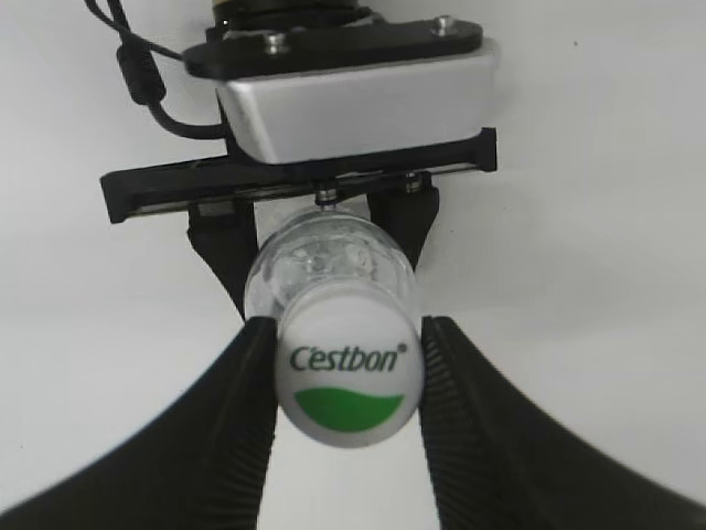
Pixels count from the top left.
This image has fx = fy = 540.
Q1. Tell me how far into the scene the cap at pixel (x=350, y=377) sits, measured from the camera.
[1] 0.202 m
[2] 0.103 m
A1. [2]

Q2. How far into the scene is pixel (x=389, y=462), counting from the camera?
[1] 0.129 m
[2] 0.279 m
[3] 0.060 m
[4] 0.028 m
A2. [2]

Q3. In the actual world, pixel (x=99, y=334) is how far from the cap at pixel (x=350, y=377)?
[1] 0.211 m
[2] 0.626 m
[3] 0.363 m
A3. [1]

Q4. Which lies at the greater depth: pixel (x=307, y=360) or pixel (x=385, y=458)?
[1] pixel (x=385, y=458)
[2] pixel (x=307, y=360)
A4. [1]

